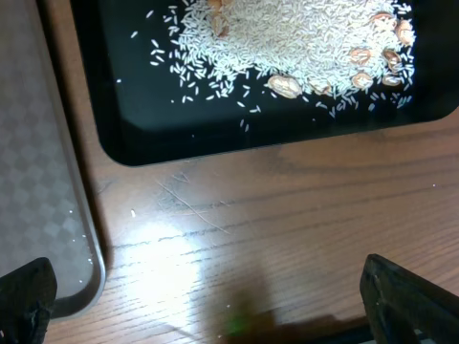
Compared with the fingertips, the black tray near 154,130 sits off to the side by four centimetres to the left.
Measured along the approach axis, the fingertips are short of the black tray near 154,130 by eighteen centimetres.
